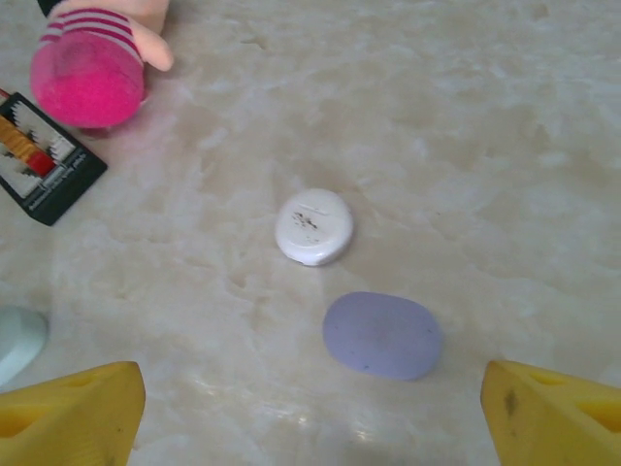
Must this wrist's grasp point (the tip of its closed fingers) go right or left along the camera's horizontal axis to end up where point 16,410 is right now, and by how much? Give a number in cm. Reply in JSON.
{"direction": "left", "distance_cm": 5.5}

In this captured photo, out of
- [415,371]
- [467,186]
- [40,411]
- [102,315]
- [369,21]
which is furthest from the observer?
[369,21]

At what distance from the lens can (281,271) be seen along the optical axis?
0.244 metres

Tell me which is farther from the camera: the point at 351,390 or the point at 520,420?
the point at 351,390

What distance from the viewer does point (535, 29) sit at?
27.7 cm

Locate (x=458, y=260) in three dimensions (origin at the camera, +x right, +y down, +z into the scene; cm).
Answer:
(8.6, 1.4, 22.2)

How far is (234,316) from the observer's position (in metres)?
0.239

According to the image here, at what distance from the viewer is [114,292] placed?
0.869 feet

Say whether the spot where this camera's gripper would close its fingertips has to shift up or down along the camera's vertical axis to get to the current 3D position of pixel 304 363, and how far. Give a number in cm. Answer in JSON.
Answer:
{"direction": "down", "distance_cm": 3.7}

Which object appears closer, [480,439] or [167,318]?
[480,439]

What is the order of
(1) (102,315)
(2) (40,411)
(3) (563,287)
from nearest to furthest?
(2) (40,411)
(3) (563,287)
(1) (102,315)

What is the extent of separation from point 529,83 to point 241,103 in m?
0.213

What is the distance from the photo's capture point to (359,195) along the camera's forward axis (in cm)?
25.3

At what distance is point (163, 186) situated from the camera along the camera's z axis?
0.293 m

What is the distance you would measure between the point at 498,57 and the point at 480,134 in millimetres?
69

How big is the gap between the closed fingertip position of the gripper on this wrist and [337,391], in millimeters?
125

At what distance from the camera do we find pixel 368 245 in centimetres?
23.8

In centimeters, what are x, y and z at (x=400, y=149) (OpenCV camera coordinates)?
(6.1, -6.0, 26.1)

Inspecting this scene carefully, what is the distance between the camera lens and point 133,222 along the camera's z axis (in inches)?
11.25

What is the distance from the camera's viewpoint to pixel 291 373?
0.217 m

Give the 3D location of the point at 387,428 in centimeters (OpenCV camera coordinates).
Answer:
(4.0, 9.9, 19.6)

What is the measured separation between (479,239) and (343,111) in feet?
0.446

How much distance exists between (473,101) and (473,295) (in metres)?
0.139

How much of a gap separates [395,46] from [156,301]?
10.30 inches

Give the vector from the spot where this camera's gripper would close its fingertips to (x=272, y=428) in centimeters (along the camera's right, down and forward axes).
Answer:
(-2.2, 6.9, 11.4)

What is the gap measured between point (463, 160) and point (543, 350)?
122 mm

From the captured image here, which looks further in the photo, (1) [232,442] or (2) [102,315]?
(2) [102,315]
